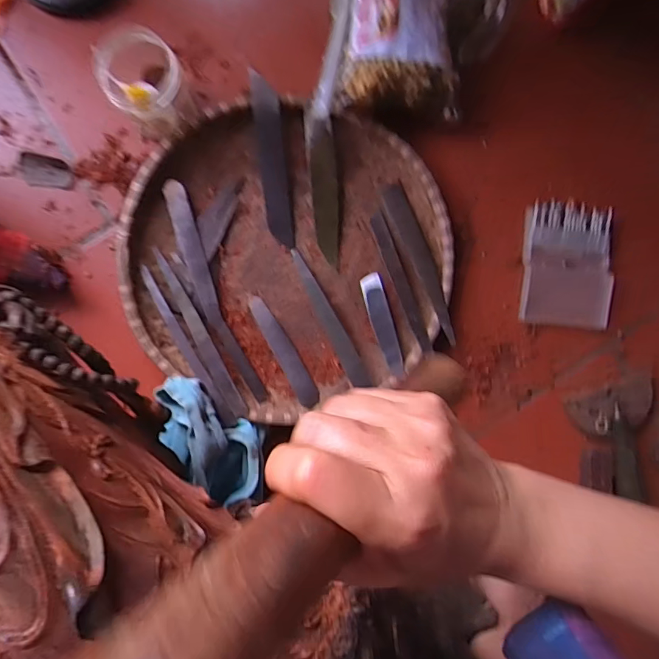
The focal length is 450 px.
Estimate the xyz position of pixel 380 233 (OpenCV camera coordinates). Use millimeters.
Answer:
(56, -105, 496)

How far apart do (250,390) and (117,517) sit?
219 mm

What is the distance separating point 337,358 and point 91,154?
34.3 centimetres

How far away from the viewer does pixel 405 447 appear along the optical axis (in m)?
0.175

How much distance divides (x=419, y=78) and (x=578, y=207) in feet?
0.751

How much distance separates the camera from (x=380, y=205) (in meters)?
0.504

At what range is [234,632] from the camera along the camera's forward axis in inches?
4.62

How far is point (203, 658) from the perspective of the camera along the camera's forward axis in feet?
0.361

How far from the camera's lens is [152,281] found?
1.544 ft

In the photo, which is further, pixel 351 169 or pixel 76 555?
pixel 351 169

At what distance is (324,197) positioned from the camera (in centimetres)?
49.6

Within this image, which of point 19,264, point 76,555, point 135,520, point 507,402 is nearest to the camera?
point 76,555

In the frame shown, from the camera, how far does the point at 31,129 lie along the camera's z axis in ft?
1.590

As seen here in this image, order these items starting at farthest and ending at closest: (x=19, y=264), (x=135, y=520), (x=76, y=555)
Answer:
(x=19, y=264) > (x=135, y=520) > (x=76, y=555)

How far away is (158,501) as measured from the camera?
0.933 feet

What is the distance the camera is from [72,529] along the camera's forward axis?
23.2 centimetres

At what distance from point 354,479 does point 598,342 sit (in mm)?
465

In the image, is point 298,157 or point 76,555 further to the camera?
point 298,157

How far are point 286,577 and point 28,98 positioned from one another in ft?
1.871

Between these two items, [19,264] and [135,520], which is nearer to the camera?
[135,520]

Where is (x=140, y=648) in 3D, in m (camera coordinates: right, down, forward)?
(-0.046, 0.078, 0.110)

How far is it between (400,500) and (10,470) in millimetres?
199

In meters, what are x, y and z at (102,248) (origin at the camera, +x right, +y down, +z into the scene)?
(-0.242, -0.086, 0.481)
